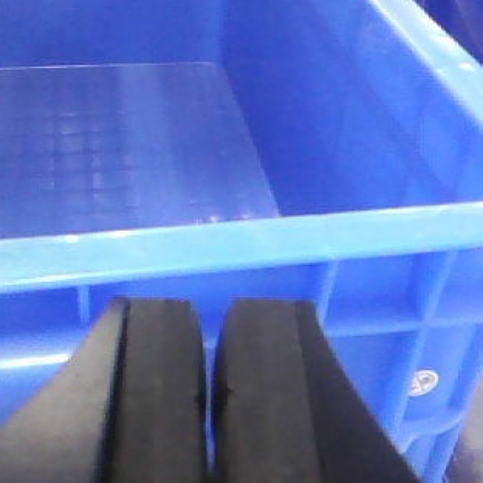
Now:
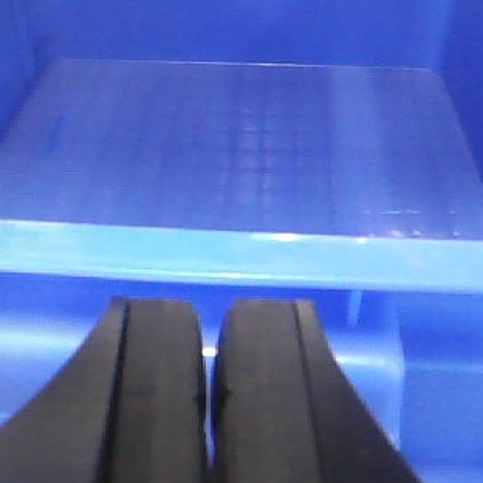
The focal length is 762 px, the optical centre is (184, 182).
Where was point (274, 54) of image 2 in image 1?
[60, 57]
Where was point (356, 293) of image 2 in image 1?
[92, 292]
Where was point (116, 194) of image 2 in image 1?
out of view
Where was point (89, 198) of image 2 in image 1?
out of view
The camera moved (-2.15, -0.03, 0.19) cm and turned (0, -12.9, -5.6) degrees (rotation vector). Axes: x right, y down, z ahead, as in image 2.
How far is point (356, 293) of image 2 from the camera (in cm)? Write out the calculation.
Same point in image 1: (92, 292)
Lens distortion: small
With the camera's turn undone = (92, 292) rotated by (0, 12.9, 5.6) degrees = (254, 291)
Shift in x = 254 - 356 = -102 px
Pixels from centre = 254 - 184 = 70 px
Depth = (focal length × move right - pixels from centre × move ahead) / shift = (762 × (-2.15) - 70 × 0.19) / (-102) = (-1638.3 - 13.3) / (-102) = -1651.6 / (-102) = 16.2 cm
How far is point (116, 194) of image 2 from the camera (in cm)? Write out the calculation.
Same point in image 1: out of view, so can't triangulate
Depth by eye ≈ 43.5 cm
